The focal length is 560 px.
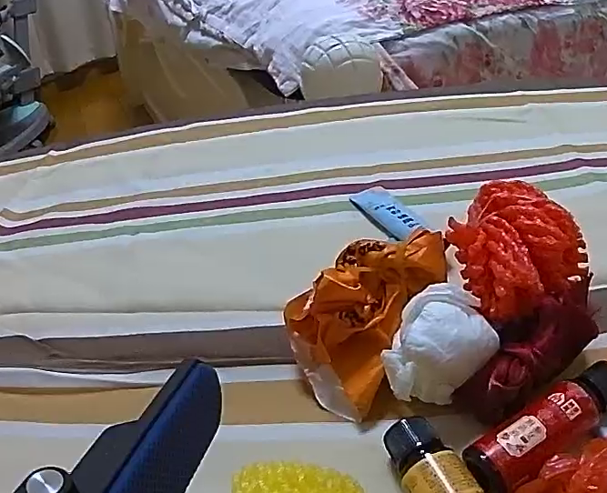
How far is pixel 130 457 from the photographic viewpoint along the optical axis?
86 mm

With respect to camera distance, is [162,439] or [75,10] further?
[75,10]

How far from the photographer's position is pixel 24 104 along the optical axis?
2.135 metres

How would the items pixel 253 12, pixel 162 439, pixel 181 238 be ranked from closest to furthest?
1. pixel 162 439
2. pixel 181 238
3. pixel 253 12

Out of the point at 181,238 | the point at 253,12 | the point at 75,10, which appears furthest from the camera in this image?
the point at 75,10

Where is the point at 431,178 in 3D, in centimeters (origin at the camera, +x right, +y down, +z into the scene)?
(8.3, -4.4, 35.3)

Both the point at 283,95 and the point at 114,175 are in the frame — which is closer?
the point at 114,175

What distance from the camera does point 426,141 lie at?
392 mm

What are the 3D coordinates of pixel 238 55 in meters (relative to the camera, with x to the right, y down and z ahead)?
(-0.099, -0.263, 0.755)

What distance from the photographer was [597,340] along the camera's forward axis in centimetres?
22.5

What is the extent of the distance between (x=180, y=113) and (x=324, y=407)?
1403 millimetres

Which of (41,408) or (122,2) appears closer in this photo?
(41,408)

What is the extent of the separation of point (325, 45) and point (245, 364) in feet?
1.357

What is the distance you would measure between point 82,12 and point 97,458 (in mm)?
2894

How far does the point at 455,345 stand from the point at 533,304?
42mm

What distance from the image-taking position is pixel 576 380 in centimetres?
19.2

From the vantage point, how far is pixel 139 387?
10.13 inches

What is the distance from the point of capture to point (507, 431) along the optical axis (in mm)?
181

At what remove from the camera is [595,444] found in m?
0.160

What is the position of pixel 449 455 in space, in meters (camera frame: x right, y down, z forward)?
(0.048, 0.074, 0.182)

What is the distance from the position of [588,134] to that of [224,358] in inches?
11.77

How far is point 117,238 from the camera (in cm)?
35.9

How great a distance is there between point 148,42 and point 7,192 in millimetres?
1458
